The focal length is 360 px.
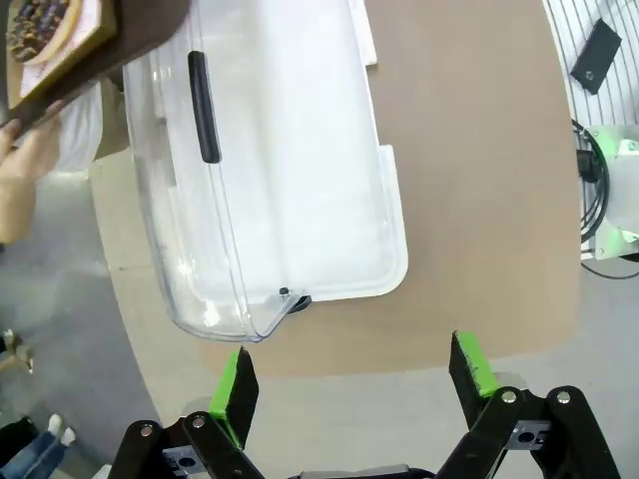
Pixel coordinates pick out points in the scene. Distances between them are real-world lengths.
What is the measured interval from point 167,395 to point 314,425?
94.8cm

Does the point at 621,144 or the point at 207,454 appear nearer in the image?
the point at 207,454

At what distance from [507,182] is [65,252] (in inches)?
84.99

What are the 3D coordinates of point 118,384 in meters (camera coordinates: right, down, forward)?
(-1.221, 0.859, 1.864)

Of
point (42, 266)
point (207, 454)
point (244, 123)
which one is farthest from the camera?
point (42, 266)

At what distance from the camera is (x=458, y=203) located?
42.9cm

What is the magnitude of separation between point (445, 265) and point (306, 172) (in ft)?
0.71

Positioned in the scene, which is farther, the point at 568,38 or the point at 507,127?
the point at 568,38

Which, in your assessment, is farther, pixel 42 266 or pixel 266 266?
pixel 42 266

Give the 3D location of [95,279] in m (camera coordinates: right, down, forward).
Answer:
(-1.217, 0.195, 1.716)

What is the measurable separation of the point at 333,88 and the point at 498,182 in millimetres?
237

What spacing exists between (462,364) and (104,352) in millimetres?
2245

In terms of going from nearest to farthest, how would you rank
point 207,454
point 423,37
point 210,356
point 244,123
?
point 207,454 → point 423,37 → point 244,123 → point 210,356

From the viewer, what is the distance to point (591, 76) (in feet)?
1.47

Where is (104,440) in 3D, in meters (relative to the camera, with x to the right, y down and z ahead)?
(-1.589, 1.459, 2.076)

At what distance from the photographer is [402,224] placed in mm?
422

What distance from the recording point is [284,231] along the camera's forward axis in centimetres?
47.0

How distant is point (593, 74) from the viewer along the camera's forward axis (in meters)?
0.45

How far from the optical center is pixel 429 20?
15.07 inches

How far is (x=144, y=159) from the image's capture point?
1.083 ft

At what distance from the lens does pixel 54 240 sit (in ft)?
5.72

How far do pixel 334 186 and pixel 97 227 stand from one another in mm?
1669

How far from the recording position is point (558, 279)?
0.42 m
